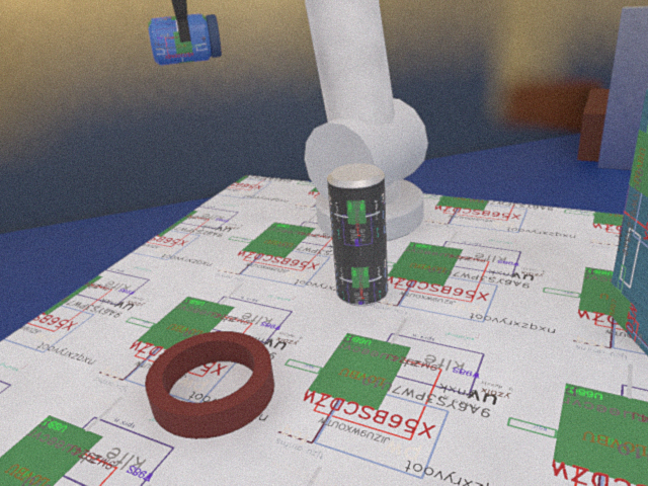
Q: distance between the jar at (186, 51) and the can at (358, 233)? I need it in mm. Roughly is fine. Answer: Around 439 mm, point to point.
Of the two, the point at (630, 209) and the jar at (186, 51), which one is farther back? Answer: The jar at (186, 51) sits farther back.
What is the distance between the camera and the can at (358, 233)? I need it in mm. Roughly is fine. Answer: Somewhere near 529 mm.
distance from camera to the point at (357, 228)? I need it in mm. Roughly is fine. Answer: Roughly 526 mm.
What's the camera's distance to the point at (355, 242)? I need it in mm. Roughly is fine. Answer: It's 533 mm away.
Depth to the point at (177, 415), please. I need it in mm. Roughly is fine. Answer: 424 mm from the camera.
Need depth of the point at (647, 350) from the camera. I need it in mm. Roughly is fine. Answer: Somewhere near 476 mm.
